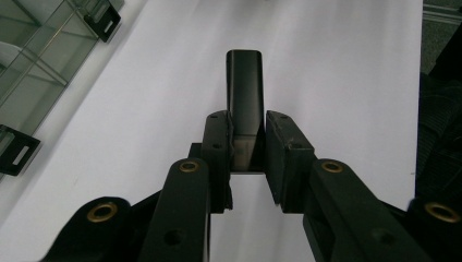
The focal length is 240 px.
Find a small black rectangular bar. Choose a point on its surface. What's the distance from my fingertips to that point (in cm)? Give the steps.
Where the fingertips would meet: at (251, 146), depth ≈ 11.4 cm
Small black rectangular bar: at (244, 71), depth ≈ 10.1 cm
Forward = object depth - fingertip depth = 10.1 - 11.4 = -1.3 cm
Right of the fingertips ≈ -0.4 cm
Down from the fingertips ≈ -3.3 cm
Straight-line distance = √(forward² + right² + down²) = √((-1.3)² + (-0.4)² + (-3.3)²) = 3.6 cm
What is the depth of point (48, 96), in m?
0.171
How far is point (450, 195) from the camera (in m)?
0.193
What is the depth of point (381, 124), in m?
0.151
